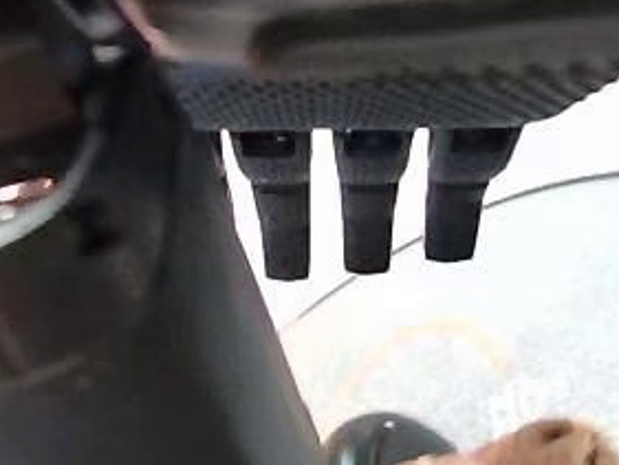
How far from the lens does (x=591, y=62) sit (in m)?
0.064

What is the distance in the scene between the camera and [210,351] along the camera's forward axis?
0.064 meters

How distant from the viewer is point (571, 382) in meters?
0.609

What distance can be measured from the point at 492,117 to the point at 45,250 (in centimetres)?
5.2

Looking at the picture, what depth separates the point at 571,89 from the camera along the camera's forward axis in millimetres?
73

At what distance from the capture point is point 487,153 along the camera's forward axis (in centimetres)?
11.3

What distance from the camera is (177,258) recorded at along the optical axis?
2.39 inches

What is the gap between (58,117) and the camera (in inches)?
2.18

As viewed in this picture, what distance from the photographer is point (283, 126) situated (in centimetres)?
8.3

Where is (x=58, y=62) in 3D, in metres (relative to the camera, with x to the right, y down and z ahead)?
(-0.020, -0.013, 0.054)

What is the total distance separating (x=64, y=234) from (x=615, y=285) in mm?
676

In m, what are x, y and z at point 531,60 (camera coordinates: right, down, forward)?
(0.020, -0.015, 0.063)

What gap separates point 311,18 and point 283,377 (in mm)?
41

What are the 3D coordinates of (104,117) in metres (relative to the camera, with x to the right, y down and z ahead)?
(-0.017, -0.009, 0.057)

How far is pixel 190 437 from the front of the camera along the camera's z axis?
6.4 centimetres

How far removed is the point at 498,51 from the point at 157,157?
32 millimetres
